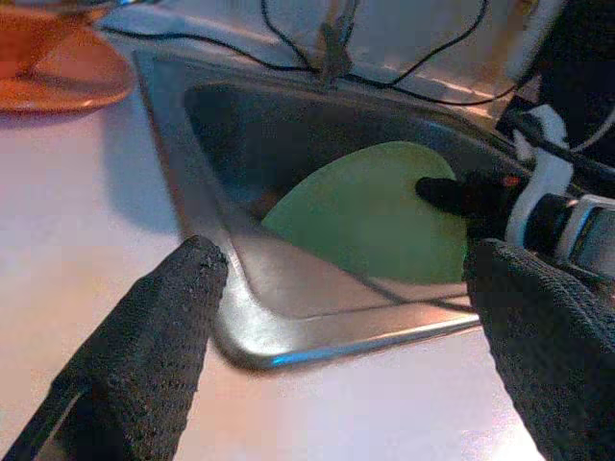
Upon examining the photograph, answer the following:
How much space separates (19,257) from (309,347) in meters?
0.126

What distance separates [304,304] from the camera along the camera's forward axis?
0.187 metres

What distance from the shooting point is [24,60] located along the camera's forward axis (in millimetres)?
267

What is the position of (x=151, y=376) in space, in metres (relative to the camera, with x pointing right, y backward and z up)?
(-0.025, -0.062, -0.023)

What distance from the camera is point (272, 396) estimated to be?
149mm

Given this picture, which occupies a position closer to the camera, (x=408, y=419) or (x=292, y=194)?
(x=408, y=419)

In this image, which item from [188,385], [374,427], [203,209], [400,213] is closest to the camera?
[188,385]

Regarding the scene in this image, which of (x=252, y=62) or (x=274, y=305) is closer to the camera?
(x=274, y=305)

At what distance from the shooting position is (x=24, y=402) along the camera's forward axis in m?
0.119

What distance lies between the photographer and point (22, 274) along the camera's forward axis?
153 millimetres

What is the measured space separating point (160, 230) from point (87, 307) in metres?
0.059

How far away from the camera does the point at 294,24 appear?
551 millimetres

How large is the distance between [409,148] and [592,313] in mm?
364

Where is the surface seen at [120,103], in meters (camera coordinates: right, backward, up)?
(-0.145, -0.296, 0.098)

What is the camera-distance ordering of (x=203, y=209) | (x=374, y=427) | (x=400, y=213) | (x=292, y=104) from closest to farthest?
(x=374, y=427), (x=203, y=209), (x=400, y=213), (x=292, y=104)

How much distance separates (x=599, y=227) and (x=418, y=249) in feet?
0.439

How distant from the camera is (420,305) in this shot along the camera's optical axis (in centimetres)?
21.8

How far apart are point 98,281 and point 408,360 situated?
144 millimetres

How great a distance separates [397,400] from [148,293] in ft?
0.438

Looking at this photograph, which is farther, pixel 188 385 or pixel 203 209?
pixel 203 209

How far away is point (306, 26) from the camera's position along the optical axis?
55.8cm

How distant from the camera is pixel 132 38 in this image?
43.2 centimetres

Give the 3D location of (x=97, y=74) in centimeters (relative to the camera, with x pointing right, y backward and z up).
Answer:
(-16.8, -30.5, 12.4)
